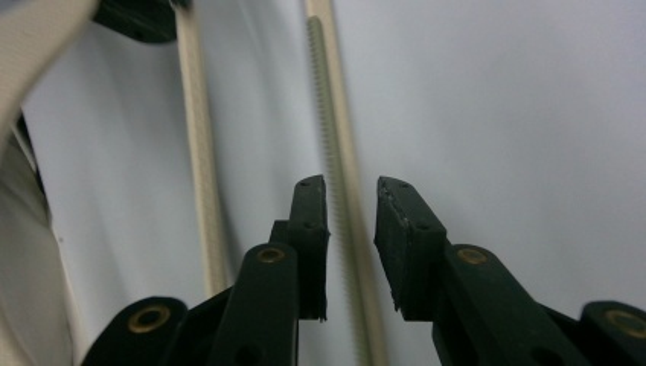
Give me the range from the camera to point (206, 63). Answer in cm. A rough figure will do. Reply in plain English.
The camera depth at point (206, 63) is 16 cm.

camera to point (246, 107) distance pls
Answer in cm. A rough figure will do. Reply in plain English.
The camera sees point (246, 107) at a depth of 15 cm.

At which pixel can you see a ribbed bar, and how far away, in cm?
(328, 107), 14 cm

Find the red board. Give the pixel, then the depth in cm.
I'd need a view that shows the red board, and this one doesn't.

